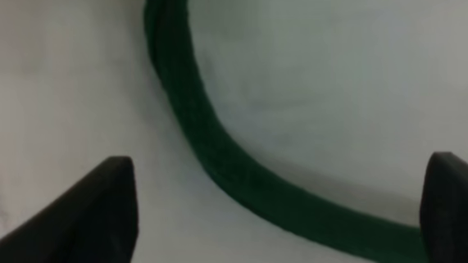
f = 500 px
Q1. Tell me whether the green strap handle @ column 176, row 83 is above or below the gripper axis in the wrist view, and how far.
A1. 0.2 centimeters up

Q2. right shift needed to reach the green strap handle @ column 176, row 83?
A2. No

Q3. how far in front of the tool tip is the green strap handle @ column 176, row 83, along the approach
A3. 5.9 centimeters

